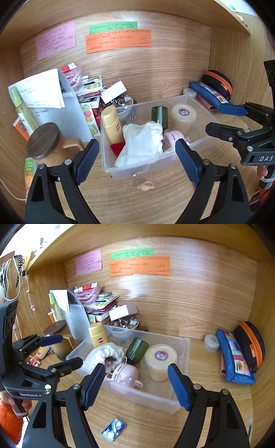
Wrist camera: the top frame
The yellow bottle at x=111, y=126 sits 206 millimeters from the camera.
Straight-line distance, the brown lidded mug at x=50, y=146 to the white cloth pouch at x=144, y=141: 158 millimeters.
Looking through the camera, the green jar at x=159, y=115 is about 244 millimeters away.
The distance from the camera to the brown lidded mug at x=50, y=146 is 118 millimeters.
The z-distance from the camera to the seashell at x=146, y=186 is 161 millimeters.
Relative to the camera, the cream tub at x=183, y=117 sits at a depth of 235 millimeters.
